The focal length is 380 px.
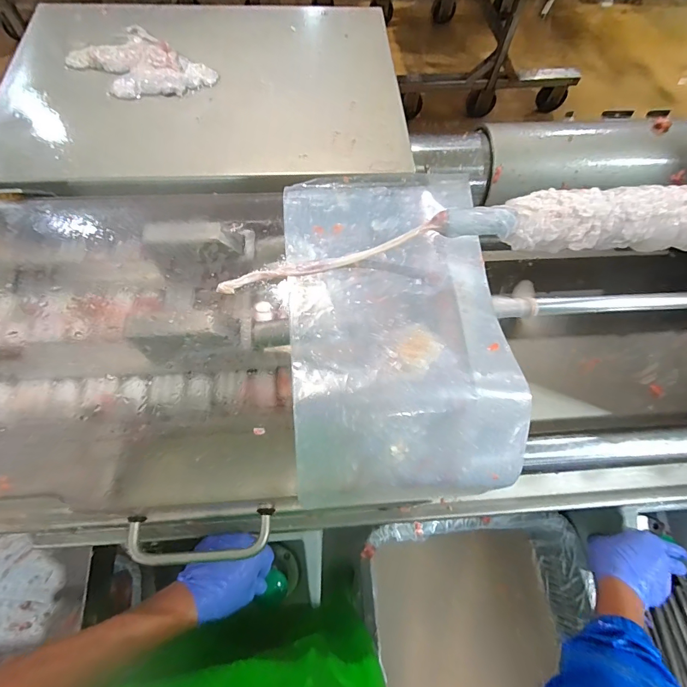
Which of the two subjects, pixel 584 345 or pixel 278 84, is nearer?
pixel 278 84

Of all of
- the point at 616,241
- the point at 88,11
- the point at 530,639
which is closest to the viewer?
the point at 616,241

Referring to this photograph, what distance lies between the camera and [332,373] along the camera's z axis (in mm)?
275

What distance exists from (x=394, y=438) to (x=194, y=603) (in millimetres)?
311

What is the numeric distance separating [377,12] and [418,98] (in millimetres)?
1932

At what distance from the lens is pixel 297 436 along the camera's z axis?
270mm

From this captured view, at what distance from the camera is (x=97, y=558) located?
642 millimetres

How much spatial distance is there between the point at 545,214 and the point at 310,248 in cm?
18.1

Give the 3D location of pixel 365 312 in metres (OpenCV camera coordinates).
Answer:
(0.017, -0.024, 0.299)

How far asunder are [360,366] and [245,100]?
1.348 ft

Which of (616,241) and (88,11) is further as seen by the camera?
(88,11)

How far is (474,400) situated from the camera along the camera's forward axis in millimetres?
281

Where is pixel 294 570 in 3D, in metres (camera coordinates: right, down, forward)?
(-0.072, 0.333, 0.557)

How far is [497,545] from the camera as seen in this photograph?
741 millimetres

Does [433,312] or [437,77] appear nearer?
[433,312]

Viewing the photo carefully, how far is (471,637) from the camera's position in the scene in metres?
0.688

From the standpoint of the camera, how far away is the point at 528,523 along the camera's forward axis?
2.097 feet

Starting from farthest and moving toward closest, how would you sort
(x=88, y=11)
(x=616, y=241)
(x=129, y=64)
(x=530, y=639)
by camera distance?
(x=530, y=639)
(x=88, y=11)
(x=129, y=64)
(x=616, y=241)

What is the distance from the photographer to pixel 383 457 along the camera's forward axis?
29.1 cm

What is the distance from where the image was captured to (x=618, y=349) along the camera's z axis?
622mm

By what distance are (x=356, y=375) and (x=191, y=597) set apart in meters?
0.334

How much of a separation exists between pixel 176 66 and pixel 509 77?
8.230ft

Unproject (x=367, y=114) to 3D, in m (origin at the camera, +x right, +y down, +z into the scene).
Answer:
(0.030, -0.281, 0.467)
